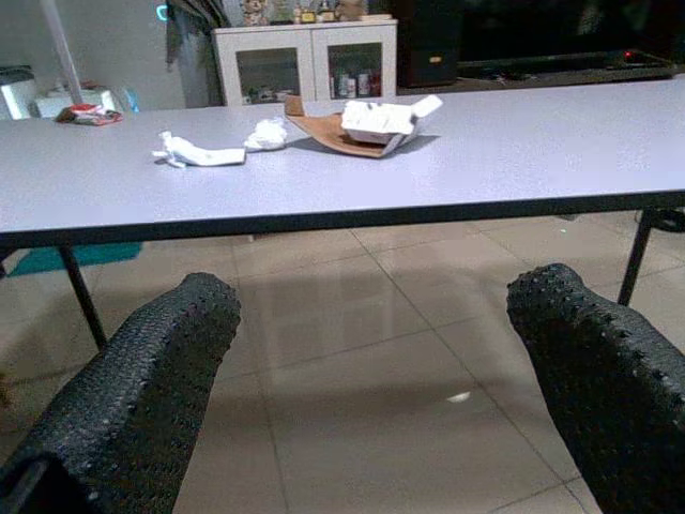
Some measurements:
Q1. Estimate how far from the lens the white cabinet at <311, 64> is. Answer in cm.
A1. 151.9

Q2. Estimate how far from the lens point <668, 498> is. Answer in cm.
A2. 5.9

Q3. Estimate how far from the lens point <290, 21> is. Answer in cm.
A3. 162.6

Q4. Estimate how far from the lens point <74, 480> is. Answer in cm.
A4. 5.1

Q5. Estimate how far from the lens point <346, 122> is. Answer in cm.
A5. 55.3

